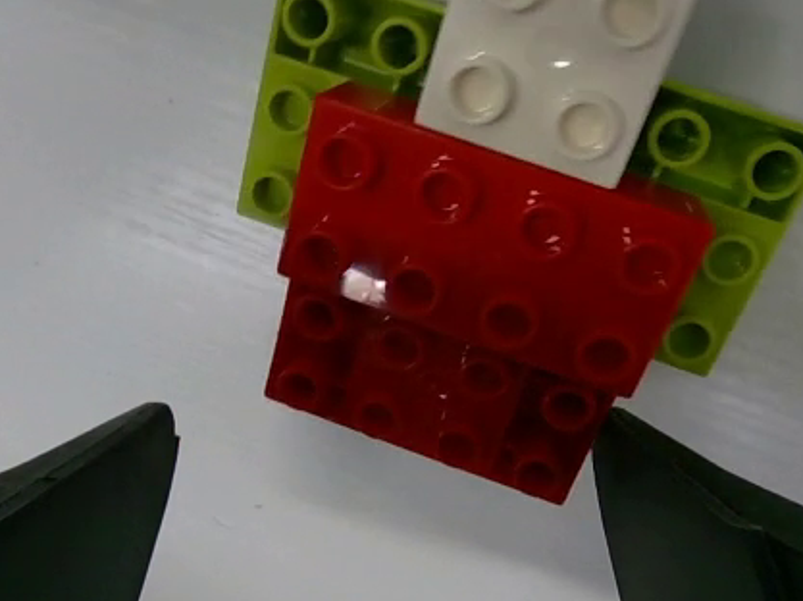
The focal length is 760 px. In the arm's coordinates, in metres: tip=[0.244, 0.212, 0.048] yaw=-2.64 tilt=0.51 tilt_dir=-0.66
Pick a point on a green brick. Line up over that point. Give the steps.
Green brick: at (343, 27)
Where the gripper would land: (380, 422)
Offset right in the picture: about -0.007 m
Offset up in the picture: about 0.072 m
Picture right, in the arm's axes = (cos(yaw), sin(yaw)) = (cos(-2.64), sin(-2.64)) = (-0.877, -0.481)
Picture up, in the arm's axes = (-sin(yaw), cos(yaw)) = (0.481, -0.877)
Move = offset right * picture right + offset up * picture up = -0.007 * (-0.877, -0.481) + 0.072 * (0.481, -0.877) = (0.041, -0.060) m
Target = tip + move = (0.244, 0.212) + (0.041, -0.060) = (0.285, 0.152) m
Distance to move = sqrt(0.041^2 + (-0.060)^2) = 0.073 m
Lined up before moving (within 0.02 m)? 0.073 >= 0.02, so no
